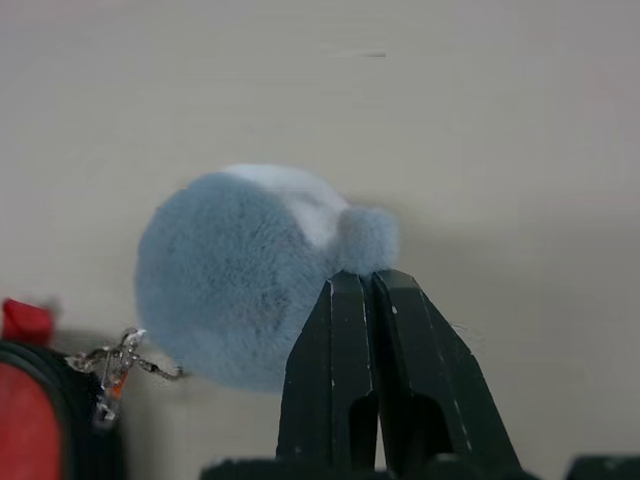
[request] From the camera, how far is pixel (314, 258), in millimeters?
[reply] roughly 99 millimeters
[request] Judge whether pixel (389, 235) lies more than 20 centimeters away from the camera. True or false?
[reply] false
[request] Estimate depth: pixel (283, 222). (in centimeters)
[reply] roughly 10.4 centimeters
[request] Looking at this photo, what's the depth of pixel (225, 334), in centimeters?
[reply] roughly 10.8 centimeters
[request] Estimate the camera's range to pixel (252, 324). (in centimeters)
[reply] roughly 10.5 centimeters
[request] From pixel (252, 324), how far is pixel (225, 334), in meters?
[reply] roughly 0.009 meters
